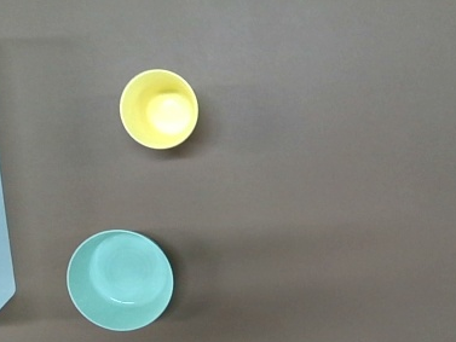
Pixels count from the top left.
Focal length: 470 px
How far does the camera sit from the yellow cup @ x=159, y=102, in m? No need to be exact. 0.53 m
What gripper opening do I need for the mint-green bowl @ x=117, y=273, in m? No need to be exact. 0.12 m
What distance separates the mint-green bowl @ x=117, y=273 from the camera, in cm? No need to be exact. 58 cm
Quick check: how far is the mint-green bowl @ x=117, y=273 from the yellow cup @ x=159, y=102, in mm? 214 mm
